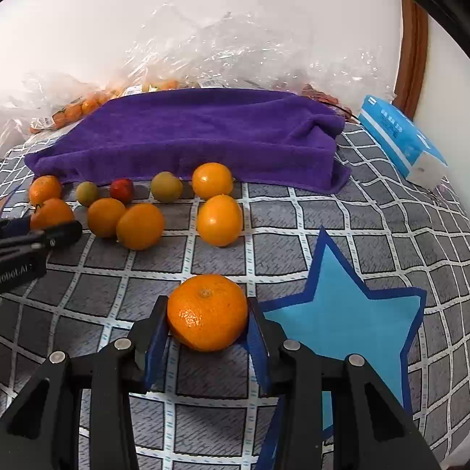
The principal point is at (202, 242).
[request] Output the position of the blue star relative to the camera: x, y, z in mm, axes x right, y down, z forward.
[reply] [80, 44, 117]
